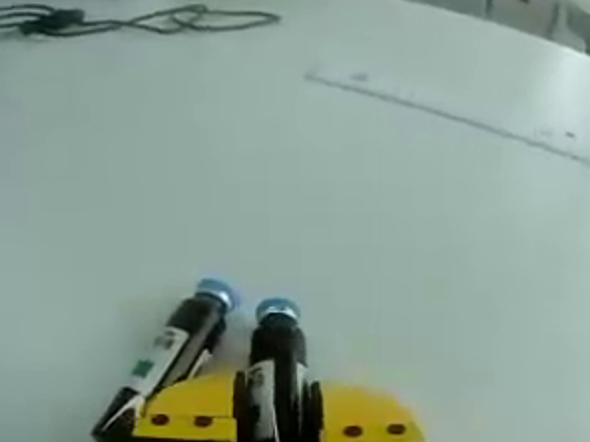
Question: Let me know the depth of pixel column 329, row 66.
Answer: about 14.7 inches

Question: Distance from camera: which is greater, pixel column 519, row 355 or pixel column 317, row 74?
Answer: pixel column 317, row 74

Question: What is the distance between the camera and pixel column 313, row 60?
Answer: about 15.0 inches

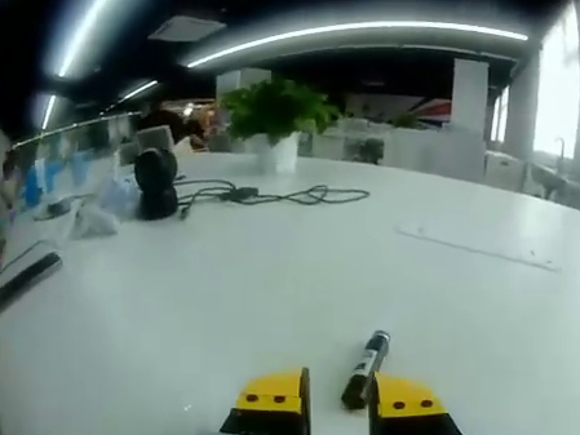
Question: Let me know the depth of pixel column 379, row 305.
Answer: about 9.7 inches

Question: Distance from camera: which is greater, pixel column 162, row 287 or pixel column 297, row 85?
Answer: pixel column 297, row 85

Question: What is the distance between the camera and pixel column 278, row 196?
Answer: about 23.5 inches

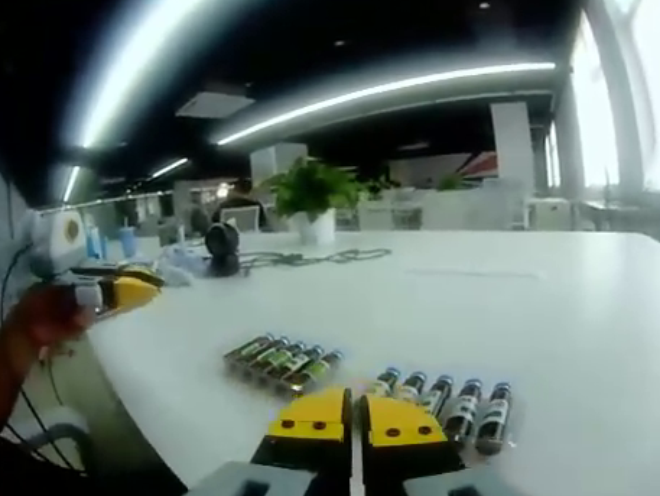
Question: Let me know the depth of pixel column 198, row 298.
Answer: about 23.6 inches

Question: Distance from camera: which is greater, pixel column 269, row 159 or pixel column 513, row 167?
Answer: pixel column 269, row 159

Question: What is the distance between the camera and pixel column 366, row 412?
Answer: about 3.5 inches

